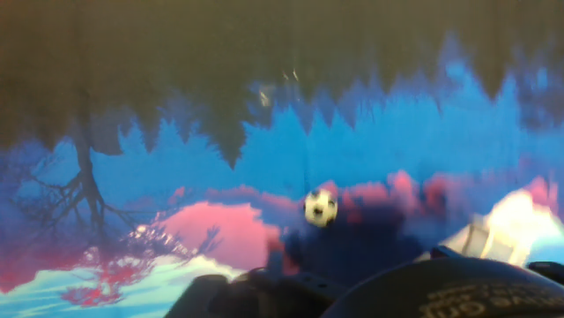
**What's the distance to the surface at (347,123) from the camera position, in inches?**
Roughly 17 inches

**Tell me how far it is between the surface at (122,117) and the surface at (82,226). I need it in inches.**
Roughly 5 inches

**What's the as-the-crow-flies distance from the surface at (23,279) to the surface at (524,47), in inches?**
Roughly 23 inches

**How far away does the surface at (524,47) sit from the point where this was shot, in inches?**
Roughly 16 inches

